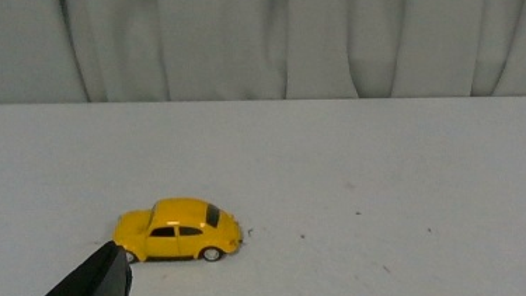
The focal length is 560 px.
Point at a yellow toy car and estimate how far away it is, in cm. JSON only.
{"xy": [181, 226], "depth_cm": 42.1}
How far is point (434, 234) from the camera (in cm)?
48.8
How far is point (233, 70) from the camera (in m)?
0.642
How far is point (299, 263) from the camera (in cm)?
45.9
